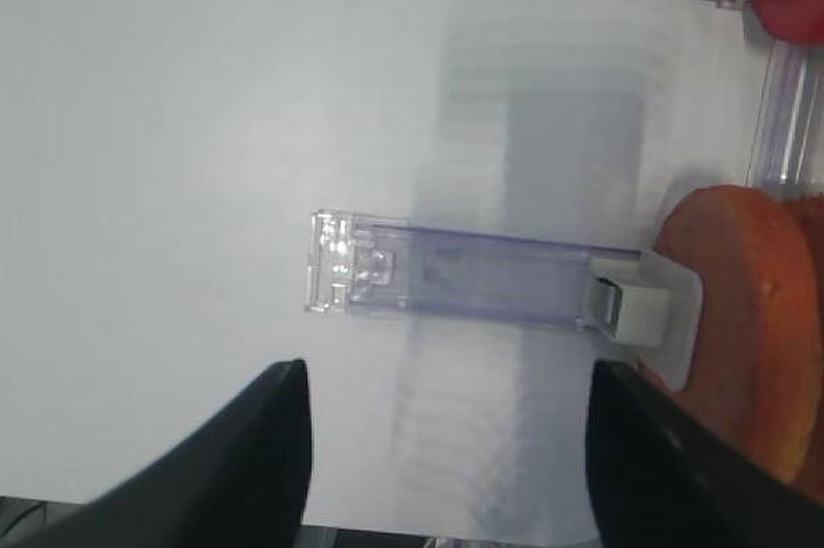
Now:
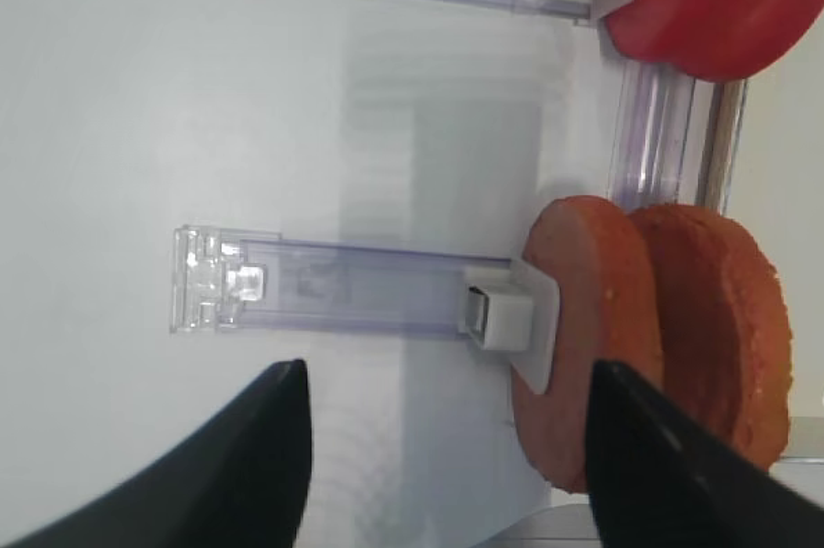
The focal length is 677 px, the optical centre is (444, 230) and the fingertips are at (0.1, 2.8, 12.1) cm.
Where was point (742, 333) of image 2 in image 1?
out of view
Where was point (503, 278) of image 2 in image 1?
[632, 271]
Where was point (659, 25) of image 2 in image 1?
[822, 5]
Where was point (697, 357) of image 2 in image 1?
out of view
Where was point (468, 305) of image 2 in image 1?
[597, 296]
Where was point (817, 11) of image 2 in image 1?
out of view
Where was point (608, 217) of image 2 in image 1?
[761, 208]
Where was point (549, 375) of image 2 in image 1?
[688, 372]
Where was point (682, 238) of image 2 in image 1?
out of view
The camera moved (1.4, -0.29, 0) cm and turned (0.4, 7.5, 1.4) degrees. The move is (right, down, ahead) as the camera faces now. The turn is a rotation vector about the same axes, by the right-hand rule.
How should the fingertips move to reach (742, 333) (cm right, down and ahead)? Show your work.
In image 1: out of view, so can't triangulate
Depth ≈ 18.6 cm
Right of the camera = (x − centre x) × depth ÷ focal length = (742 − 444) × 18.6 ÷ 677 = 8.2 cm
Down from the camera = (y − centre y) × depth ÷ focal length = (333 − 230) × 18.6 ÷ 677 = 2.8 cm
Offset = (right, down, depth) − fingertips = (8.2, 2.8, 18.6) − (0.1, 2.8, 12.1) = (8.1, 0.0, 6.5) cm
Between the fingers? no
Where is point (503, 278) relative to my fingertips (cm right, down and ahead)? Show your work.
In image 1: (632, 271)
Lens distortion: small
Corrected for the turn = (632, 271) rotated by (-0.4, -7.5, -1.4) degrees = (540, 271)
Shift in x = 540 − 503 = 37 px
Pixels from centre = 540 − 444 = 96 px
Depth = (focal length × move right − pixels from centre × move ahead) ÷ shift = (677 × 1.4 − 96 × 0) ÷ 37 = (947.8 − 0) ÷ 37 = 947.8 ÷ 37 = 25.6 cm
Right of the camera = (x − centre x) × depth ÷ focal length = (503 − 444) × 25.6 ÷ 677 = 2.2 cm
Down from the camera = (y − centre y) × depth ÷ focal length = (278 − 230) × 25.6 ÷ 677 = 1.8 cm
Offset = (right, down, depth) − fingertips = (2.2, 1.8, 25.6) − (0.1, 2.8, 12.1) = (2.1, -1.0, 13.5) cm
Between the fingers? no
